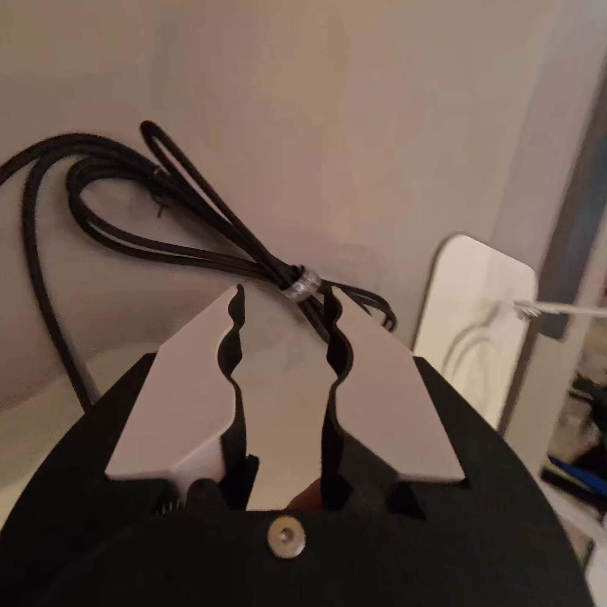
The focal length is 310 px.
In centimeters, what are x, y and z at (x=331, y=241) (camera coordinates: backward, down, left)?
(-21.0, -4.0, -1.7)

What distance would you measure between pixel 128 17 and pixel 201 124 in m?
0.046

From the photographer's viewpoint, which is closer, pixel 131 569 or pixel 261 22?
pixel 131 569

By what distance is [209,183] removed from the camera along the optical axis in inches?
6.45

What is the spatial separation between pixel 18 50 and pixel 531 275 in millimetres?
419

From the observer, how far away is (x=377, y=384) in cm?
8.3

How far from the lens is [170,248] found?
0.146 metres

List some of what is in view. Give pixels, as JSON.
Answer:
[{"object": "silvery tie", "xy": [301, 289]}]

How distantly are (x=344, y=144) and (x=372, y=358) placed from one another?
16.1 cm

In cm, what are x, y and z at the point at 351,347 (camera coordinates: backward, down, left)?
(-9.7, 1.4, -1.4)

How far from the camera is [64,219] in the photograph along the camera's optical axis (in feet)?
0.435

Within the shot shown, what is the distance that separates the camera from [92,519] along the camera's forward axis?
1.99 inches

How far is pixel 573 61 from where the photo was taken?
0.330 m

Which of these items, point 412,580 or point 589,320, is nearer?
point 412,580

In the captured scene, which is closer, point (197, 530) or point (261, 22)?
point (197, 530)

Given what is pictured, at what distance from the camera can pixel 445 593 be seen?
43mm

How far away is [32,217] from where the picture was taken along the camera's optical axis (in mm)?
124

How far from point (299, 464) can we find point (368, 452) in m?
0.181
